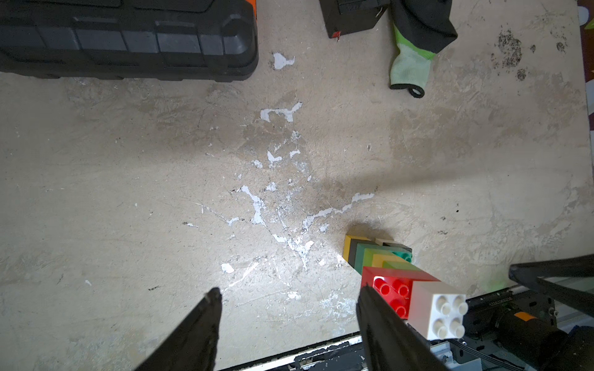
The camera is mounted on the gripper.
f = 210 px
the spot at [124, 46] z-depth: 19.3 centimetres
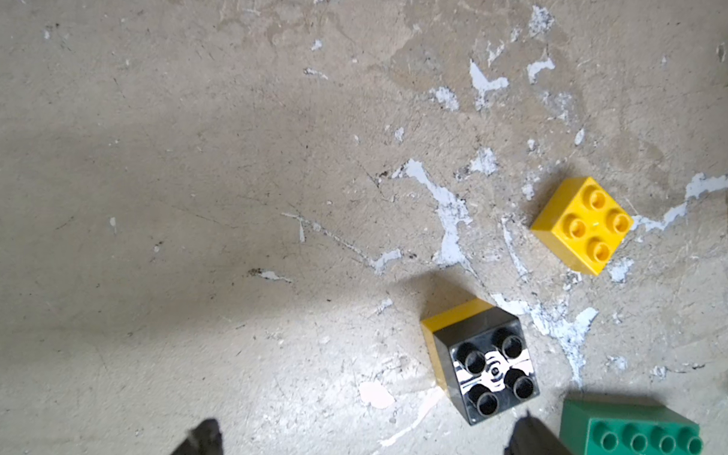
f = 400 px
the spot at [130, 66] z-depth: 17.3 centimetres
